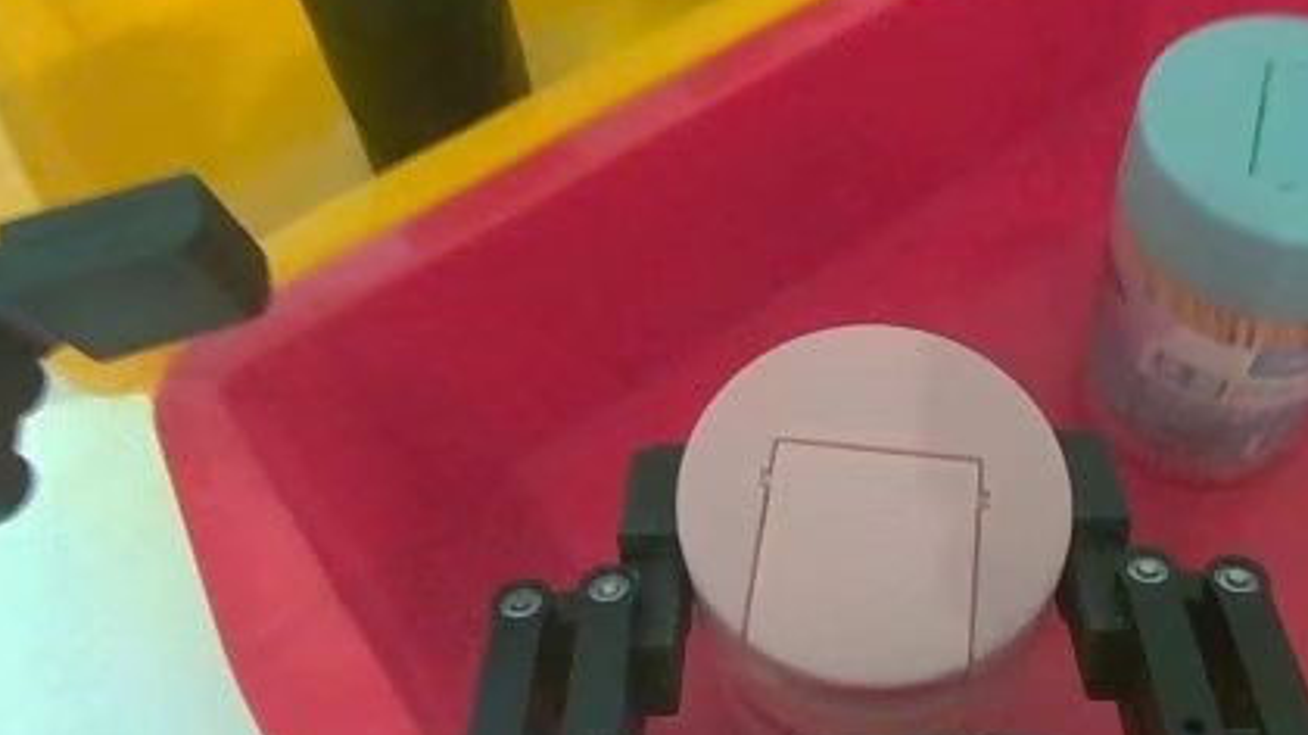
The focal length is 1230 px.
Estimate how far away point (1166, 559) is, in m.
0.149
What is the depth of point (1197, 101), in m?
0.191
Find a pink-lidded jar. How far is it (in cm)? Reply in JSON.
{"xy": [876, 499], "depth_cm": 15.3}
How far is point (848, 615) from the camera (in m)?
0.146
